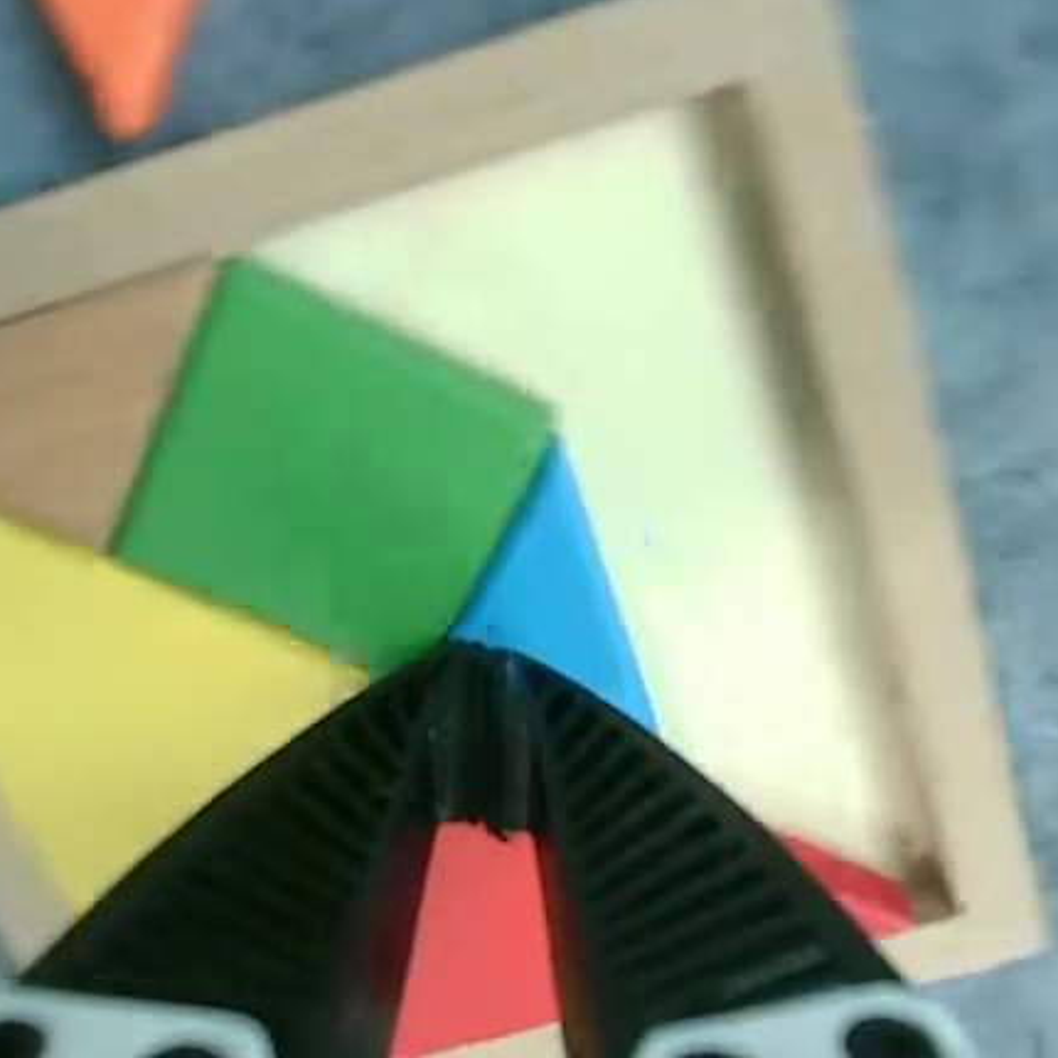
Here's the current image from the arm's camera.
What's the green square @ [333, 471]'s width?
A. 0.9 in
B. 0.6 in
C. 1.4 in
C
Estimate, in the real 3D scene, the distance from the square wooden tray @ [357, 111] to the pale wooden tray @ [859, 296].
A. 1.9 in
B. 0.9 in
A
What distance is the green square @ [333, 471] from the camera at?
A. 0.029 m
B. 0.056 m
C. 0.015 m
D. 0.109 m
D
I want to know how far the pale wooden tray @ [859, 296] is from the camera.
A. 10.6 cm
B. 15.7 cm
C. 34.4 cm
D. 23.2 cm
A
